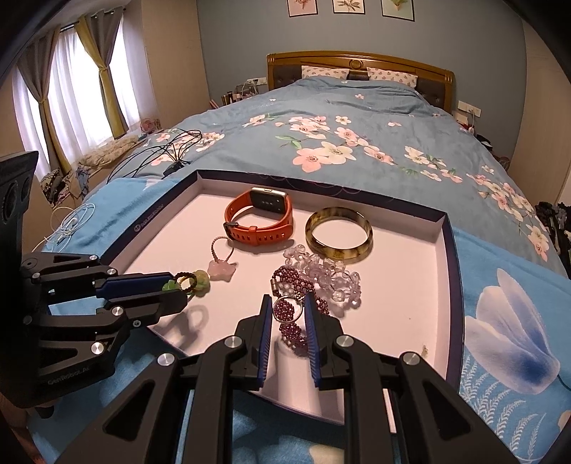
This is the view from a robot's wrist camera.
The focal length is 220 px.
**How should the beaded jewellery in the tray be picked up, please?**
Please lift it gently and slowly so that the strands don't snag or break.

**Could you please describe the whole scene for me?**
A black robotic gripper reaches over a shallow, dark-rimmed tray with a white inside, which holds an orange wristband, a gold-coloured bangle and some beaded jewellery. The tray rests on blue floral fabric in a bedroom. Behind it are a bed with a wooden headboard, a curtained window and a few pictures on a grey wall.

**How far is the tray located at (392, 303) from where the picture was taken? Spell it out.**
six inches

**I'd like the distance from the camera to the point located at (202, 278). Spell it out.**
six inches

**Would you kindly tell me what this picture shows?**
It shows black gripper arms over an open tray of jewellery and a wristband in a bedroom.

